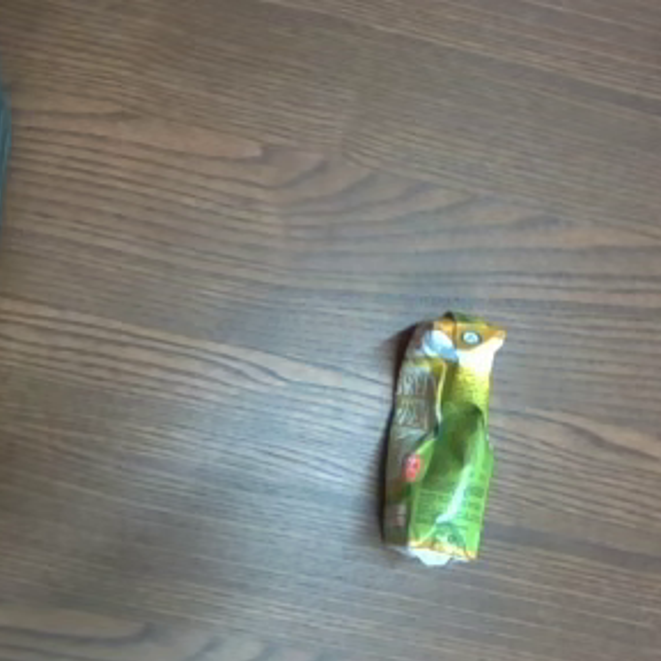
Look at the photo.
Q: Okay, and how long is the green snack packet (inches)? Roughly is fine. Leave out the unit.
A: 5
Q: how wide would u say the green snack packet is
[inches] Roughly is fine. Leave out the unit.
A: 2
